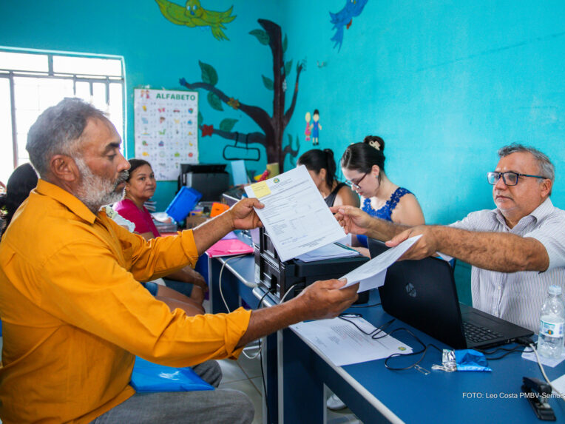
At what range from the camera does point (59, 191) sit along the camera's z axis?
47.5 inches

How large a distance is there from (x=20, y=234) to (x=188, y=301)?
165cm

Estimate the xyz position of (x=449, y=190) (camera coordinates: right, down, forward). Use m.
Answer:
(1.16, -0.15, 2.89)

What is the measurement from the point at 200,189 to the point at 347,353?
3776 millimetres

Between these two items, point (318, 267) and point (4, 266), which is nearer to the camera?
point (4, 266)

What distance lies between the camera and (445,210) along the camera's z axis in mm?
2934

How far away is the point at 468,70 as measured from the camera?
105 inches

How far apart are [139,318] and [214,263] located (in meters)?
1.67

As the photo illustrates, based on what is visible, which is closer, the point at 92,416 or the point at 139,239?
the point at 92,416

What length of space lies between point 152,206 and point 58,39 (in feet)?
7.08

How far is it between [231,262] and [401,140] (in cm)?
180

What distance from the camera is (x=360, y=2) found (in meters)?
3.72

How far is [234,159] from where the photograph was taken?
18.5 ft

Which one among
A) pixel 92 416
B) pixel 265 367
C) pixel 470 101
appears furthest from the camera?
pixel 470 101

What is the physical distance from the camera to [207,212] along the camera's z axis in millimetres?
4168

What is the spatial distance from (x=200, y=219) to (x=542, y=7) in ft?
9.60

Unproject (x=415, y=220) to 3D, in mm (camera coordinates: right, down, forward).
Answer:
(846, 57, 2648)

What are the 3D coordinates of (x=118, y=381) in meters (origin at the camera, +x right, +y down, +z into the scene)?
(-0.49, 0.51, 1.24)

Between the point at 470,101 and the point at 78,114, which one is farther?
the point at 470,101

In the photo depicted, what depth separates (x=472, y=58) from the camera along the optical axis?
263 cm

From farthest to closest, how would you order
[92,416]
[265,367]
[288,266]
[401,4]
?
[401,4] > [265,367] > [288,266] > [92,416]

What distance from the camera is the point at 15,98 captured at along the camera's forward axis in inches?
194

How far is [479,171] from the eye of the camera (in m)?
2.62
